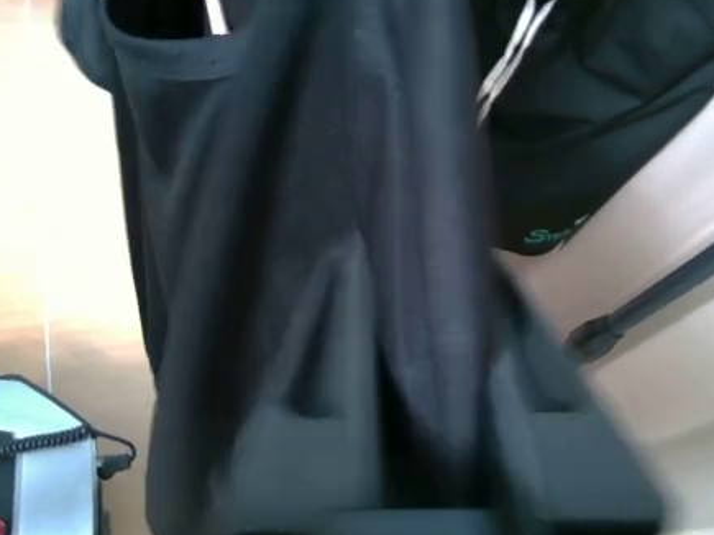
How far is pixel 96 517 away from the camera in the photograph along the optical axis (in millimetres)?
749

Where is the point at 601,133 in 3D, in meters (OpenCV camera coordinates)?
(0.285, -0.156, 0.605)

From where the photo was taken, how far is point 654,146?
61.9cm

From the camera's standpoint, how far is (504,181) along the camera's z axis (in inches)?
26.78

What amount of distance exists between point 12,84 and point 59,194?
0.349 meters

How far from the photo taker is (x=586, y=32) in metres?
0.527

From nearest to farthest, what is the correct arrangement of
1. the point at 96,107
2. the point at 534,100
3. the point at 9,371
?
the point at 534,100, the point at 9,371, the point at 96,107

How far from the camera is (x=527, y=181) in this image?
67.5cm

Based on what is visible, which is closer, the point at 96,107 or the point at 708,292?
the point at 708,292

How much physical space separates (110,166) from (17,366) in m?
0.502

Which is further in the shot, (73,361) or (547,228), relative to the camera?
(73,361)

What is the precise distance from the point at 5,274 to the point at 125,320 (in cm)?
25.0

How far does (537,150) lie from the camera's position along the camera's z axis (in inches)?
24.95

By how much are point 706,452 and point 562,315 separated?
11.14 inches

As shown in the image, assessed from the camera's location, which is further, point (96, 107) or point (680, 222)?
point (96, 107)

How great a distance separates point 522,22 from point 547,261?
459mm

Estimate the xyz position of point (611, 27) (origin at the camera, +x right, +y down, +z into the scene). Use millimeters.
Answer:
(255, -241, 518)

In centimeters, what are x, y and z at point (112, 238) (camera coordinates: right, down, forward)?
(-54.2, -6.4, 118.8)

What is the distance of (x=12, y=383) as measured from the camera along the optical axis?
795mm

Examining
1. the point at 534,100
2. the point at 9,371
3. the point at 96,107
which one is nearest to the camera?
the point at 534,100

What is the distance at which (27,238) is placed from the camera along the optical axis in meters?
1.128

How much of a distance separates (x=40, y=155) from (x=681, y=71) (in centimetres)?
128.2

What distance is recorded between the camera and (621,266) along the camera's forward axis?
2.468ft
